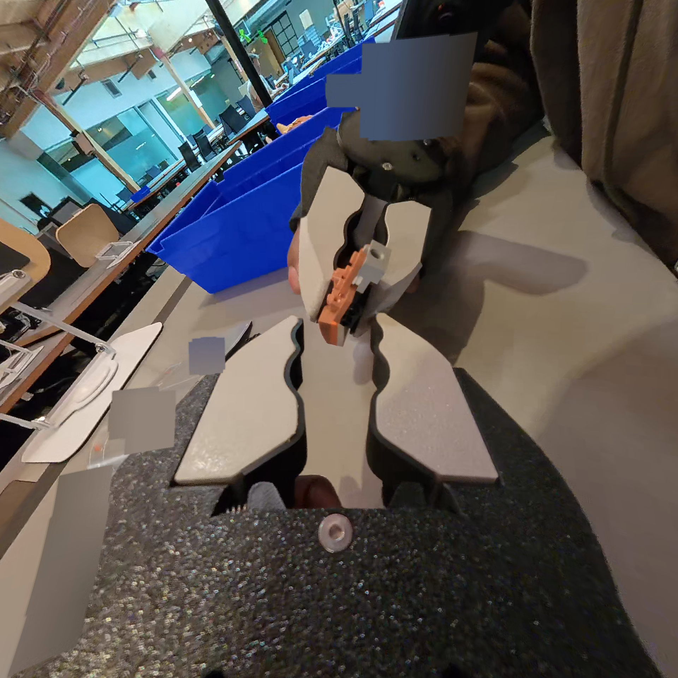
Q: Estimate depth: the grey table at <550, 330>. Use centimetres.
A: 16.9 centimetres
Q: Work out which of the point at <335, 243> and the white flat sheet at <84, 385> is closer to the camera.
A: the point at <335, 243>
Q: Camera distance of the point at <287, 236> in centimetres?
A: 34.6 centimetres
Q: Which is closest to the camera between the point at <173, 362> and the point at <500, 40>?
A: the point at <500, 40>
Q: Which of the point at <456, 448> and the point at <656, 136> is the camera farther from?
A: the point at <656, 136>
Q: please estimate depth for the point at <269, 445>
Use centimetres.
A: 6.9 centimetres
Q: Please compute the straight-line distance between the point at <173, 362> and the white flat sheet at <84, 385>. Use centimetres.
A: 21.0 centimetres
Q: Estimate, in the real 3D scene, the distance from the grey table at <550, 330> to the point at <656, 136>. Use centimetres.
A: 10.0 centimetres
